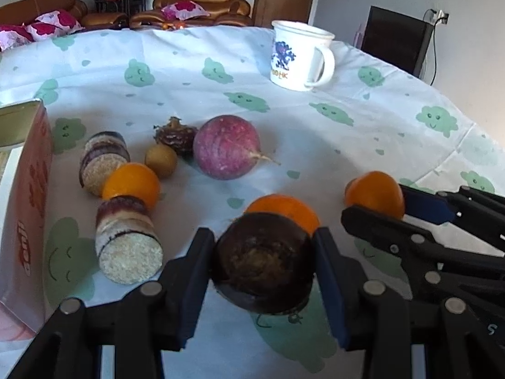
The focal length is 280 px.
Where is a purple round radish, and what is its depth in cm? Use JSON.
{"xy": [226, 147], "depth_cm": 19.7}
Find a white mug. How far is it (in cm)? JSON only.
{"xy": [299, 56], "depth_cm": 38.8}
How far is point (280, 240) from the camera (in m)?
0.105
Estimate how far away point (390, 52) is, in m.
1.516
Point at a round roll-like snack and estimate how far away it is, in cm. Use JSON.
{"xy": [129, 251], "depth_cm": 12.6}
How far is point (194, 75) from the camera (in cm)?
40.8
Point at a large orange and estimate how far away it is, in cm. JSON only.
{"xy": [374, 191], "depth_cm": 15.2}
